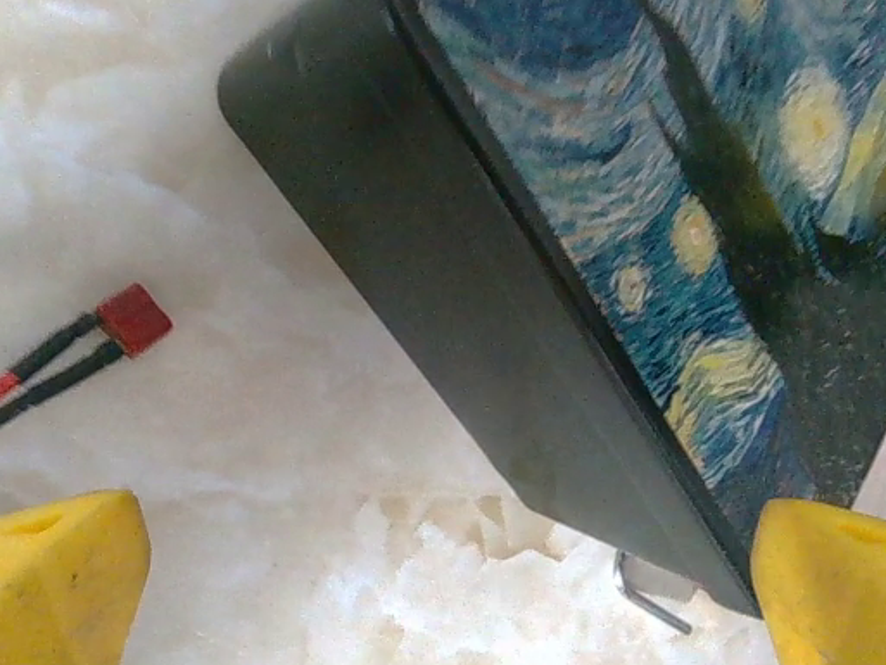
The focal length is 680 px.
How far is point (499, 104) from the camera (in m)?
0.106
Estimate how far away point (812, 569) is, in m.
0.081
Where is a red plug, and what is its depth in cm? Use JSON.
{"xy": [128, 316], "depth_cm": 14.7}
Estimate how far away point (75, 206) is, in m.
0.148
